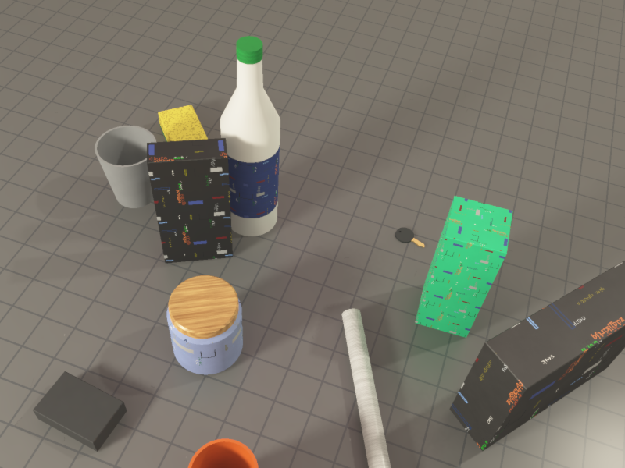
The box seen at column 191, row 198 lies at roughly 82.2 centimetres from the camera.
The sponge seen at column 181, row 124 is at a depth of 105.0 centimetres.
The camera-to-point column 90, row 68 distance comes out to 117.2 centimetres.
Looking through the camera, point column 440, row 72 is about 123.1 centimetres away.
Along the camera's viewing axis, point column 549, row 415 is 80.9 centimetres out.
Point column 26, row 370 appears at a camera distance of 80.3 centimetres.
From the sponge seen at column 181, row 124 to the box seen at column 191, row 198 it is 26.9 centimetres.
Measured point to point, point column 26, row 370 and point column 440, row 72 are 86.4 centimetres apart.
